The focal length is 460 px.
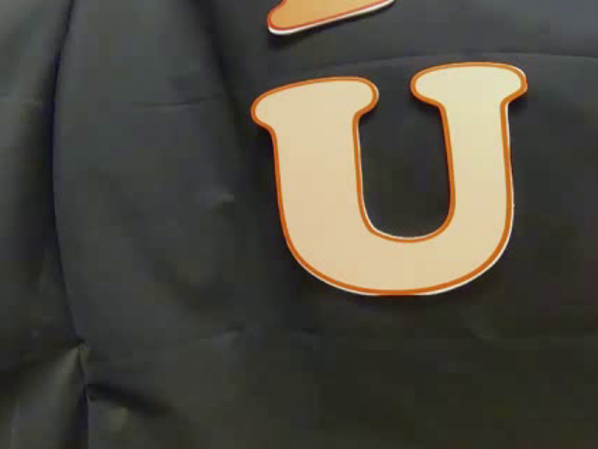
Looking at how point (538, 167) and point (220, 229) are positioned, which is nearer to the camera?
point (538, 167)

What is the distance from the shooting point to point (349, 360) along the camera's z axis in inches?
21.95

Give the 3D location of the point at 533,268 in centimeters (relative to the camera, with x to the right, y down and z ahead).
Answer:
(27.1, 4.9, 47.2)

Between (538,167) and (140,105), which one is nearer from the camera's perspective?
(538,167)

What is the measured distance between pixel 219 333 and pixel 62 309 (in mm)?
213

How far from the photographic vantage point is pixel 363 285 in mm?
539

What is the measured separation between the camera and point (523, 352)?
47.9cm

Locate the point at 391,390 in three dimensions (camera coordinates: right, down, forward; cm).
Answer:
(11.9, 24.3, 54.0)

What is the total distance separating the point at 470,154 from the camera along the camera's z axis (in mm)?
496

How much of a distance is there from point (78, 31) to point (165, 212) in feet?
1.144

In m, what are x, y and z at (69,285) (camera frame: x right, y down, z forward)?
(-0.285, 0.070, 0.505)

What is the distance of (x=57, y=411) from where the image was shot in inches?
17.17

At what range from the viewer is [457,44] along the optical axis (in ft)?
1.647

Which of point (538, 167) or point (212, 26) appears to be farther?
point (212, 26)

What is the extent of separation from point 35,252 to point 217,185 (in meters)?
0.256

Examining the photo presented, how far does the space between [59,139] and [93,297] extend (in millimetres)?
238

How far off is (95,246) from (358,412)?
428 mm

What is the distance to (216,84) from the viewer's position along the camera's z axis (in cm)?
62.8

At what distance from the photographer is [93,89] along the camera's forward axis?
1.808ft

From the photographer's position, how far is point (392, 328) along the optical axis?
53.5 centimetres

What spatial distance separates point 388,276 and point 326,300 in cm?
9.0
